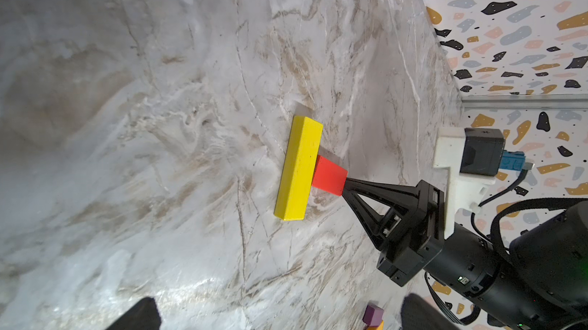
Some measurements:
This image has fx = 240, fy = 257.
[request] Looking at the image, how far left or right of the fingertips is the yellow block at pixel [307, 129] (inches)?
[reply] Right by 1.0 in
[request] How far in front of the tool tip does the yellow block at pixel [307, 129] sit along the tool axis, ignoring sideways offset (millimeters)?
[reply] About 149 mm
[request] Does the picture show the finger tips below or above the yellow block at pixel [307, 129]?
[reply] Below
